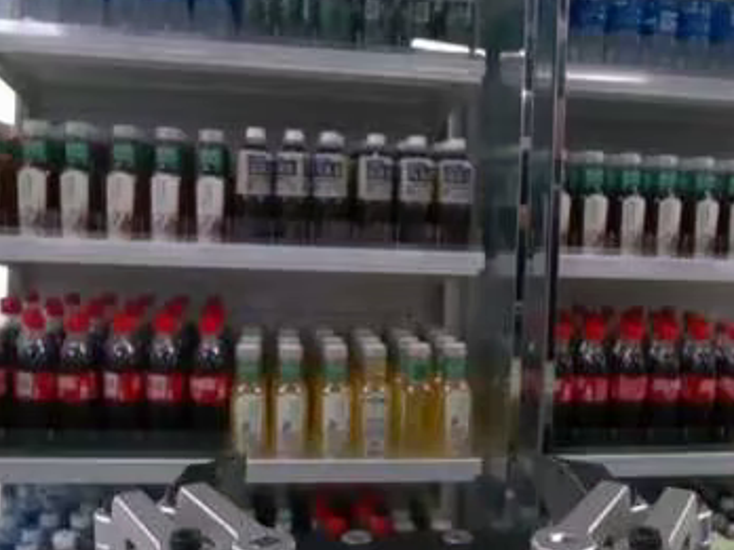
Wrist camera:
The camera's distance to point (114, 81) comes out to 1.36 m.
The Euclidean distance from point (114, 81) to point (559, 418) measures 1.06 m.
From where the picture was taken, point (171, 433) is about 1.17 m away.
From the lens, point (559, 418) is about 1.27 m away.
The camera sees point (713, 454) at a depth of 1.28 m.
Point (317, 207) is at a depth of 1.24 m.
Point (351, 336) sits 1.33 m from the camera.
